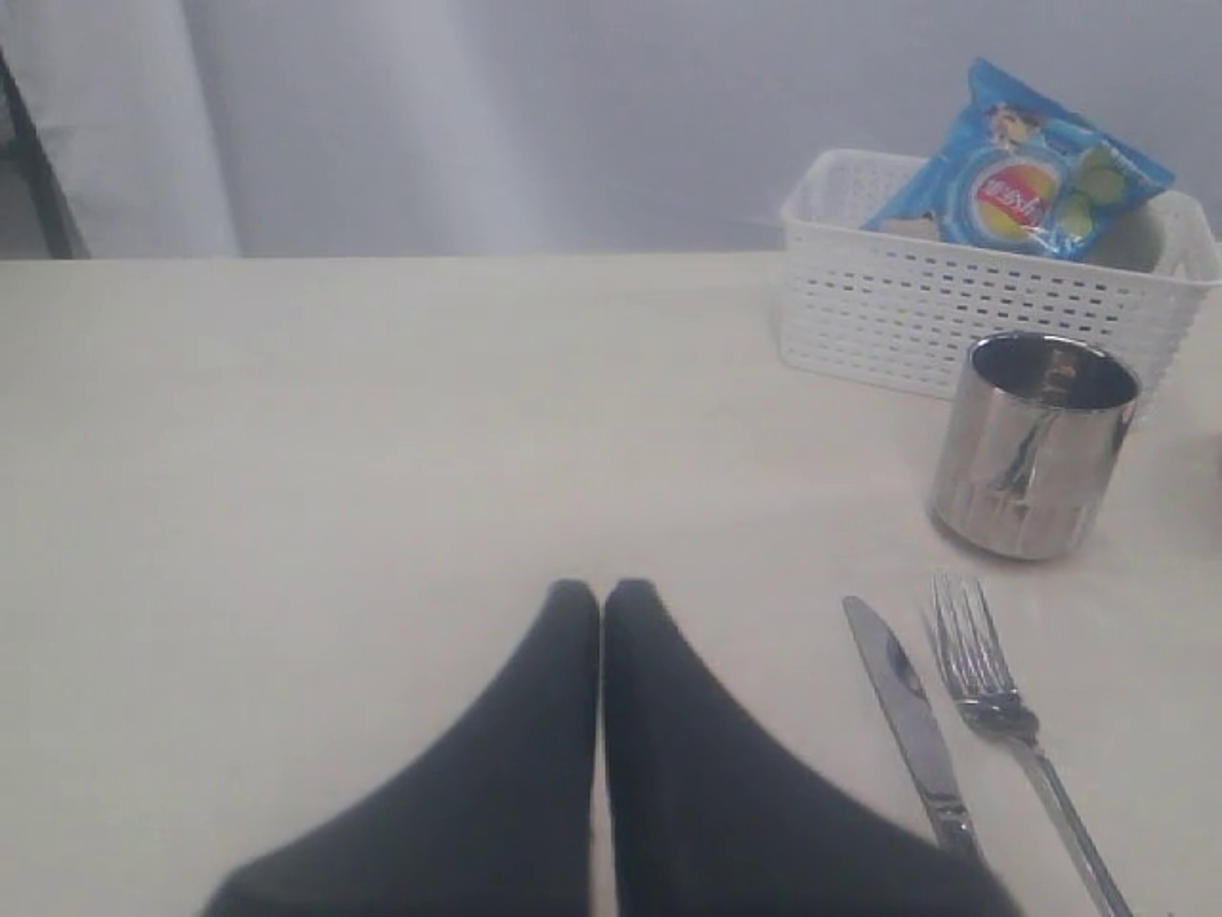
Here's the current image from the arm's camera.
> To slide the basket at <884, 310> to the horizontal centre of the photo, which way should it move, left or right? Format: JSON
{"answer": "left"}
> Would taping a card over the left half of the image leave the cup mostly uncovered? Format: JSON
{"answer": "yes"}
